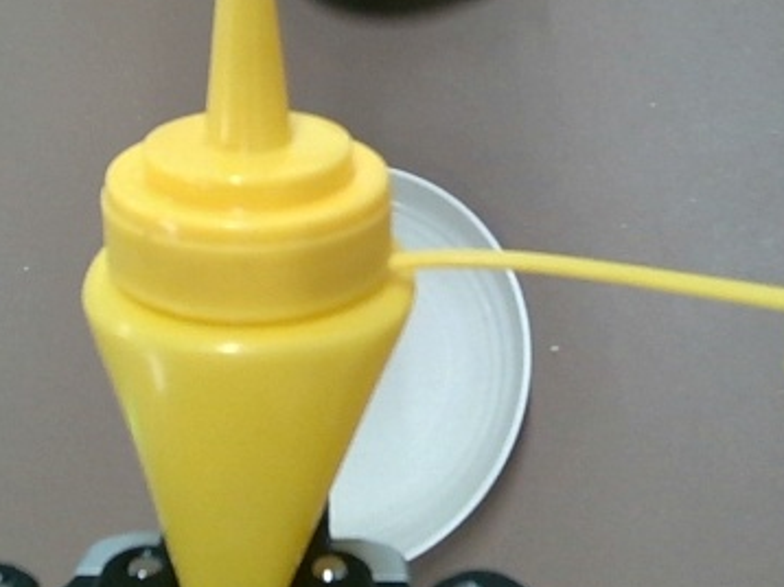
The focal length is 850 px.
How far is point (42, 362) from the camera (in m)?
0.481
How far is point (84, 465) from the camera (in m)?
0.446
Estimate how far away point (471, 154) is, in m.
0.439
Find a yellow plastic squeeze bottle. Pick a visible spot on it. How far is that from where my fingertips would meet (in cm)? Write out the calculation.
Where the fingertips would meet: at (262, 507), depth: about 16.4 cm
Yellow plastic squeeze bottle: at (248, 305), depth: about 10.0 cm
Forward = object depth - fingertip depth = 10.0 - 16.4 = -6.4 cm
Right of the fingertips: about 0.3 cm
Down from the fingertips: about -4.7 cm
Distance = sqrt(forward^2 + right^2 + down^2) = sqrt((-6.4)^2 + 0.3^2 + (-4.7)^2) = 7.9 cm
